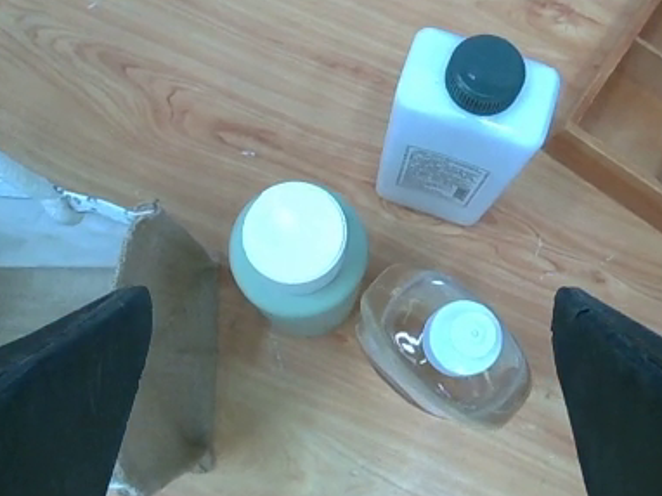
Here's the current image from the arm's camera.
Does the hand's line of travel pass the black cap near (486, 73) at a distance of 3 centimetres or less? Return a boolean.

False

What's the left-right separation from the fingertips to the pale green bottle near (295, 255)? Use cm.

3.0 centimetres to the left, more or less.

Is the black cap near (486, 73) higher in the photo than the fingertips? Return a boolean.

True.

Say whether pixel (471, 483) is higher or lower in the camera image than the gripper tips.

In the camera image, pixel (471, 483) appears lower than the gripper tips.

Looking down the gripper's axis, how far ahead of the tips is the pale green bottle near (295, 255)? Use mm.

98 millimetres forward.

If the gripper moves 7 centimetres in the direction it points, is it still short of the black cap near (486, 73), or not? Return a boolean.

True

